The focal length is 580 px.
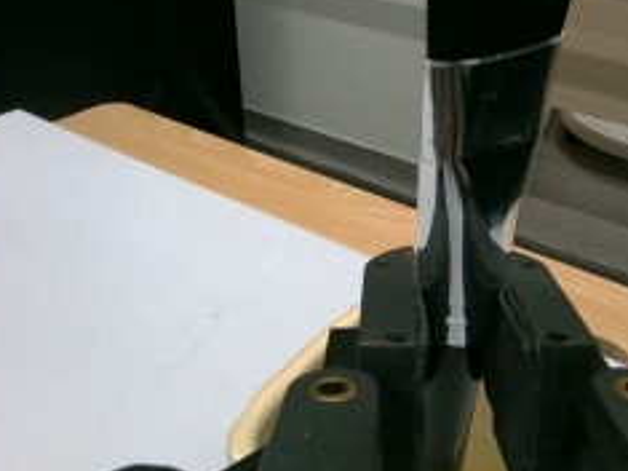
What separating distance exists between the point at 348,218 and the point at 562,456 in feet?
1.271

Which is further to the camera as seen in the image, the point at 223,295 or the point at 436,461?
the point at 223,295

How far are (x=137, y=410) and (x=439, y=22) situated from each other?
0.273m

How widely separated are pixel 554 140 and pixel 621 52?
76.9 centimetres

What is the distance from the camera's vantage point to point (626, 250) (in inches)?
54.80

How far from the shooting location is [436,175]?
0.234ft

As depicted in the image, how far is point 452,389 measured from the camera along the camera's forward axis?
0.285 feet

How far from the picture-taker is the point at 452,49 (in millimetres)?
62

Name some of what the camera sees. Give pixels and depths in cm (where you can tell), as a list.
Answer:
- cup (263, 429)
- stick (490, 103): 6.5 cm

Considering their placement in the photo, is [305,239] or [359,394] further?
[305,239]

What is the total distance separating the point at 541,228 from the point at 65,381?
1393mm

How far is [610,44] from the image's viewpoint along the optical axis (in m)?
1.156

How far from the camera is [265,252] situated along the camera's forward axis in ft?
1.292

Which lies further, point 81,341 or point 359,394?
point 81,341

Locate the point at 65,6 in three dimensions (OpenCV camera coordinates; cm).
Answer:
(-48.6, -45.4, 126.0)

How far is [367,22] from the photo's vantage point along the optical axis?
1.487 metres

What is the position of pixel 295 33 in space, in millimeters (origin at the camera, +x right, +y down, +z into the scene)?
(-44, -556, 1653)

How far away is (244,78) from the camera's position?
186.6 centimetres
